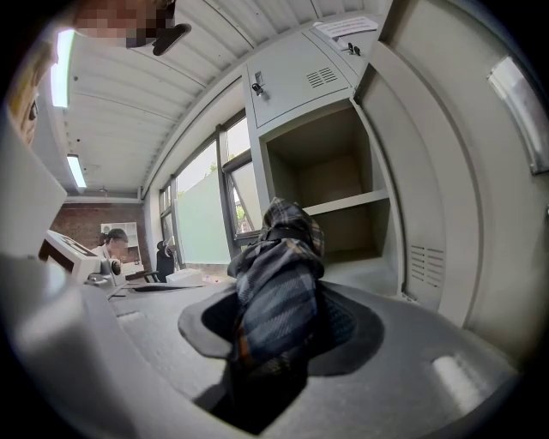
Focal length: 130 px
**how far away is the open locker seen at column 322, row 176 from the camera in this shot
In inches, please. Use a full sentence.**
The z-distance from the camera to the open locker seen at column 322, row 176 is 25.0 inches.

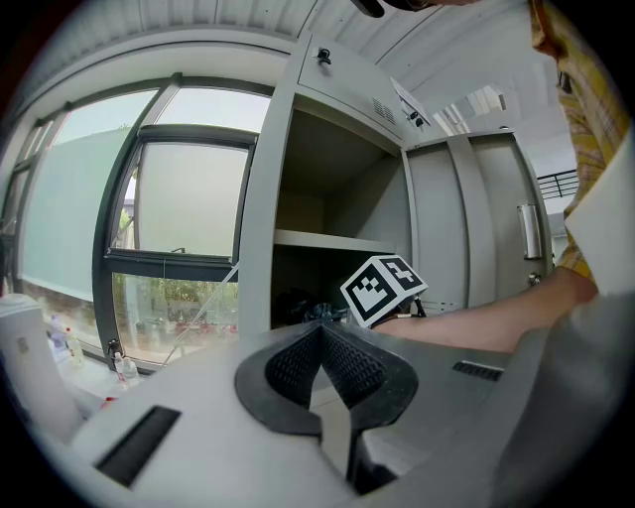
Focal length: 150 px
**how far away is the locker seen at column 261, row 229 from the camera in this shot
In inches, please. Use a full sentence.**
The z-distance from the camera to the locker seen at column 261, row 229 is 5.5 inches.

